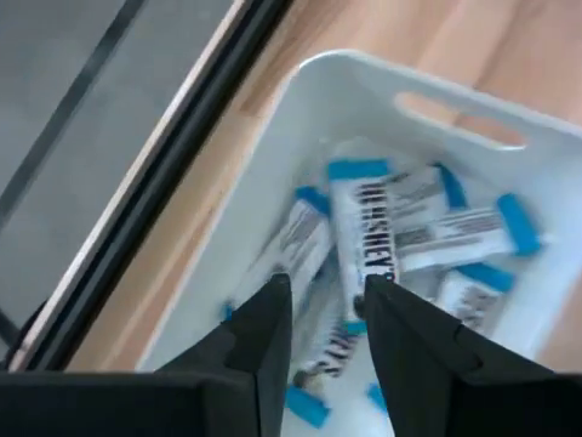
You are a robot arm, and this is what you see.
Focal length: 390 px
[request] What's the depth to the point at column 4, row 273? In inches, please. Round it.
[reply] approximately 48 inches
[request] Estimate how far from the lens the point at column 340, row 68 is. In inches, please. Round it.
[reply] approximately 7 inches
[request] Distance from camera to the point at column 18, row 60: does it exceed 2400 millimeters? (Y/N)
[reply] N
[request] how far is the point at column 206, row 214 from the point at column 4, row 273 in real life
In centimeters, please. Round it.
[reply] approximately 129 centimeters
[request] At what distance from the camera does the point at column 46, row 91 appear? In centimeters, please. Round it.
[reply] approximately 128 centimeters
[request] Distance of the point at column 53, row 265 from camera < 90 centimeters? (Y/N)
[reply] N
